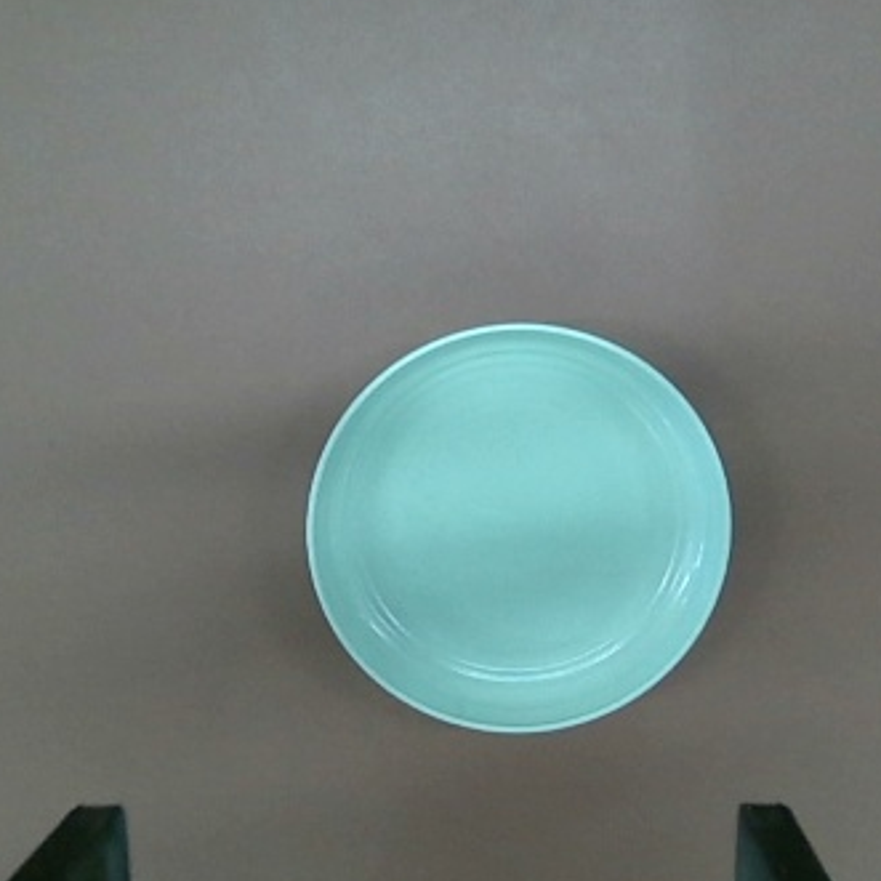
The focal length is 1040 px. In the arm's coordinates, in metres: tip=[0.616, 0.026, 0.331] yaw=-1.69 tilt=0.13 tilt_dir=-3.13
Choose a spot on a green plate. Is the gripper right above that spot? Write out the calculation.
Green plate: pixel (520, 499)
Spot straight below the gripper: (466, 418)
Gap right in the image: about 0.025 m
Gap up in the image: about -0.040 m
Image right, in the arm's axes = (cos(yaw), sin(yaw)) = (cos(-1.69), sin(-1.69)) = (-0.119, -0.993)
Image up, in the arm's axes = (-sin(yaw), cos(yaw)) = (0.993, -0.119)
Move = gap right * image right + gap up * image up = 0.025 * (-0.119, -0.993) + (-0.040) * (0.993, -0.119) = (-0.043, -0.020) m
Goal = tip + move = (0.616, 0.026) + (-0.043, -0.020) = (0.573, 0.006) m
Length of the move = sqrt((-0.043)^2 + (-0.020)^2) = 0.047 m
Lined up (within 0.02 m)? 0.047 >= 0.02, so no
